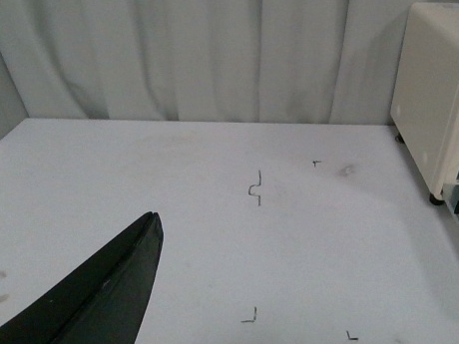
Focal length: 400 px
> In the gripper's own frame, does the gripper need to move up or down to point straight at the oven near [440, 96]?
down
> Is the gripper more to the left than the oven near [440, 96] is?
Yes
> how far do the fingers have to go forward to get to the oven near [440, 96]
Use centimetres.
31.2
